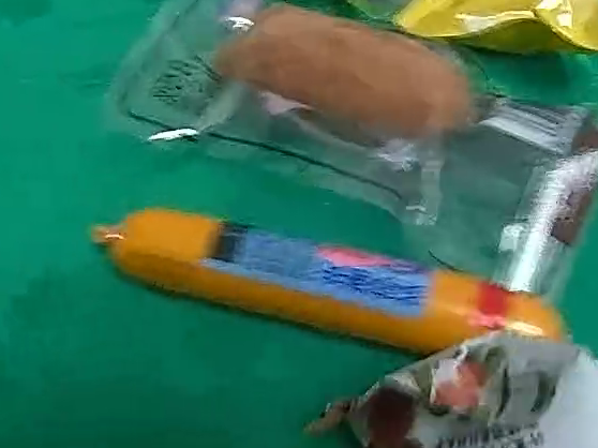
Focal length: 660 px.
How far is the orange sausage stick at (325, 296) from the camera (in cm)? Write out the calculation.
Actual size ≈ 1.6 cm
Endpoints: (318, 330), (338, 246)
Apparent size = √((338 - 318)² + (330 - 246)²) = 86 px
Depth = focal length × actual size / apparent size = 660 × 1.6 / 86 = 12.3 cm
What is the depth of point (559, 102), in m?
0.17
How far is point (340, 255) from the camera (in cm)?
12.5
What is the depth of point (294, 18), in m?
0.15
